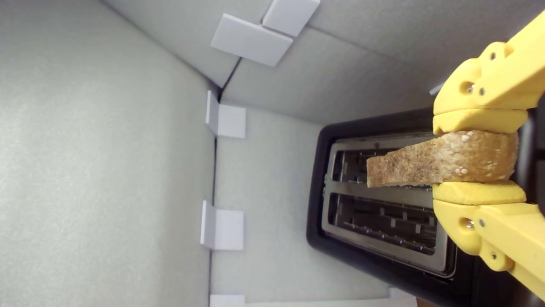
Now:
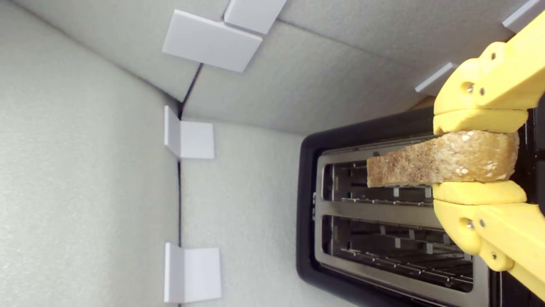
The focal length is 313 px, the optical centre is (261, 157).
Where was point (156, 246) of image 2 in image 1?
[196, 201]
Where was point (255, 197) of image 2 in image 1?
[276, 174]
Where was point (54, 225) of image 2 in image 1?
[128, 174]
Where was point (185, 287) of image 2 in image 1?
[215, 237]
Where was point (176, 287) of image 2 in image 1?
[209, 235]
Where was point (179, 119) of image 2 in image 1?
[219, 102]
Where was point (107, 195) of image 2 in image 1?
[163, 157]
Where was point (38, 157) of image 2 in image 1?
[119, 124]
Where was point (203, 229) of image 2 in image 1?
[231, 195]
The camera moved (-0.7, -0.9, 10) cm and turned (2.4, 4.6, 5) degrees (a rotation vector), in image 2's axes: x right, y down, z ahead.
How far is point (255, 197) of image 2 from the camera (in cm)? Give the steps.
Same point in image 1: (276, 174)
Lens distortion: small
Corrected for the turn = (276, 174) rotated by (-2.4, -4.6, -5) degrees = (253, 187)
Disparity in y = 187 - 197 = -10 px
Pixels from centre = 187 - 157 = 30 px
Depth = (focal length × move down - pixels from centre × move ahead) / disparity = (313 × (-0.9) - 30 × 10) / (-10) = (-281.7 - 300) / (-10) = -581.7 / (-10) = 58.2 cm
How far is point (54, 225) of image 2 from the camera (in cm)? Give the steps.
Same point in image 1: (128, 174)
Lens distortion: small
Corrected for the turn = (128, 174) rotated by (-2.4, -4.6, -5) degrees = (99, 201)
Disparity in x = 99 - 54 = 45 px
Pixels from centre = 99 - 261 = -162 px
Depth = (focal length × move right - pixels from centre × move ahead) / disparity = (313 × (-0.7) - (-162) × 10) / 45 = (-219.1 - (-1620)) / 45 = 1400.9 / 45 = 31.1 cm
